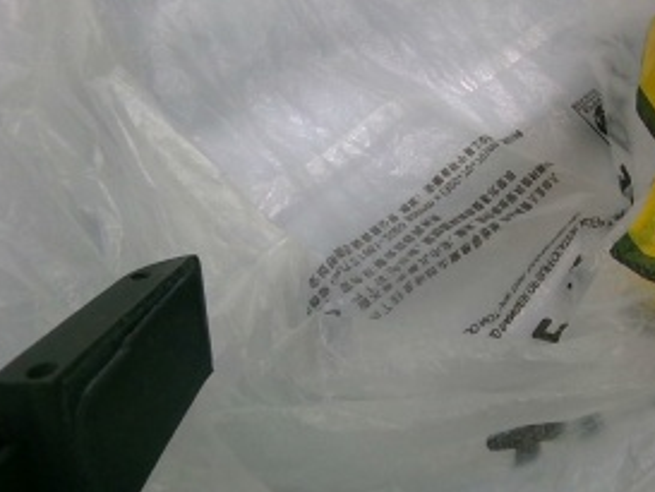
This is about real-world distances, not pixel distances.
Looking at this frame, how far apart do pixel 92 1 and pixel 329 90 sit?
8.4 cm

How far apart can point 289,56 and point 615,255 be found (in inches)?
5.15

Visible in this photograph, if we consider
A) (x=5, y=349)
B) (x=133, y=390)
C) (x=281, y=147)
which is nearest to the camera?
(x=133, y=390)

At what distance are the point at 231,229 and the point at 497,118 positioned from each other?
0.349 ft

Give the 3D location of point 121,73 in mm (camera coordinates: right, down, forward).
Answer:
(-65, -55, 175)

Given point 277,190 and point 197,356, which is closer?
point 197,356

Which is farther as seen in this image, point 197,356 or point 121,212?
point 121,212

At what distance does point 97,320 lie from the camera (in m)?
0.071

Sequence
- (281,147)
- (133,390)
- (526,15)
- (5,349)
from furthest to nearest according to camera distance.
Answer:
(526,15) → (281,147) → (5,349) → (133,390)

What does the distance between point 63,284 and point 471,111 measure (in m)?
0.144

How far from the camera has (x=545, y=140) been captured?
0.618 ft

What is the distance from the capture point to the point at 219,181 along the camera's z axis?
16.3 centimetres

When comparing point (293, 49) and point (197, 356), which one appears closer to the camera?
point (197, 356)

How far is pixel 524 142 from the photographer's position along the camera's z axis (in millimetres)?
187

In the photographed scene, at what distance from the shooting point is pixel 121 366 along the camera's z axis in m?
0.068

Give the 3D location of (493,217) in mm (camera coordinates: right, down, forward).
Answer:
(50, -9, 152)

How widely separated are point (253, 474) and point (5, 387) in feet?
0.301

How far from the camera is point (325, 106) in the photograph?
0.600 feet

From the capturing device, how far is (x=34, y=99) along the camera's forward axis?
6.61 inches

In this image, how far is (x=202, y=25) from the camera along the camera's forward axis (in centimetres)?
19.0

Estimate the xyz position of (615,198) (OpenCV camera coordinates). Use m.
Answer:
(0.103, -0.017, 0.175)

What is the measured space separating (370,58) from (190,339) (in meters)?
0.143

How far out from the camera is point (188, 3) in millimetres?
192
